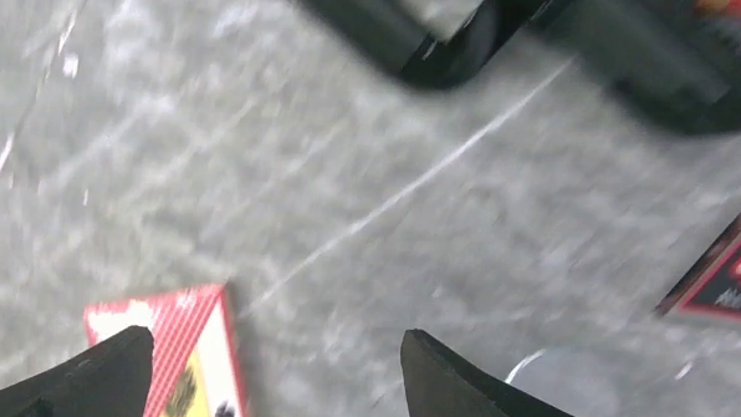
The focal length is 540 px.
Only counting the approach direction, the red triangle at (739, 274) is forward of the fingertip plane by 80mm.
Measured at the fingertips, my distance to the red deck at (187, 392) is 112mm.
The off-center distance of the red triangle at (739, 274) from the gripper centerline is 215mm right.
